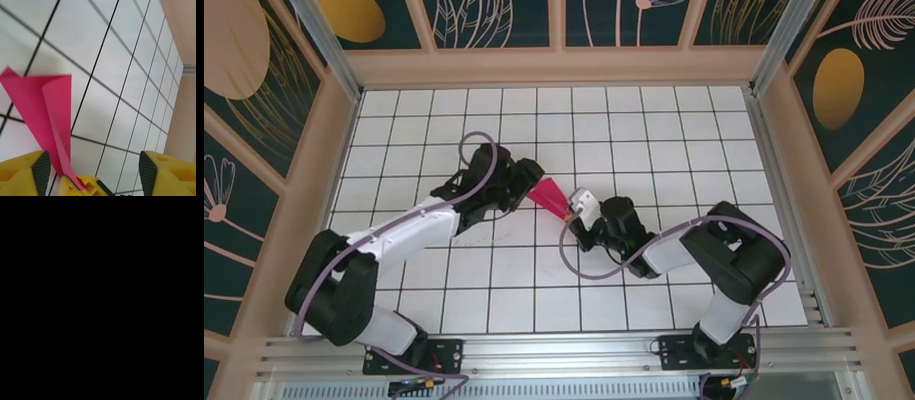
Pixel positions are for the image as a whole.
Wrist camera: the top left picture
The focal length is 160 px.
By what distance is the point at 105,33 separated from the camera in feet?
0.92

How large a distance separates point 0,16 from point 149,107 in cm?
41.2

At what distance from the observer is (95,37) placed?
0.868ft

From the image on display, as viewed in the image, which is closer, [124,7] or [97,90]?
[97,90]

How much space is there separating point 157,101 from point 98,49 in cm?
31.2

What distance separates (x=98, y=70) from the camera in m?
0.28

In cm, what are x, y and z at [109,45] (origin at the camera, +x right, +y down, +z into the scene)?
(2.1, -9.5, 29.4)

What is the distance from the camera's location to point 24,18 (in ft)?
0.57

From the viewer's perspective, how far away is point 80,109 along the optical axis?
257mm

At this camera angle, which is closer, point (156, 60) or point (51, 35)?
point (51, 35)

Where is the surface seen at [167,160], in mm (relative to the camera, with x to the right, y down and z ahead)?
(33, 30, 77)

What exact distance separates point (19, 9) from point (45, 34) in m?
0.04

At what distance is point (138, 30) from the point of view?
36.8cm

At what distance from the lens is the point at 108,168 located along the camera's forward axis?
33.7 centimetres

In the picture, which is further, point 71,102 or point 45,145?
point 71,102

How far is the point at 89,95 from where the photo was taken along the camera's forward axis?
0.27 m

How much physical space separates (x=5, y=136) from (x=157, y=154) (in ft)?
0.52
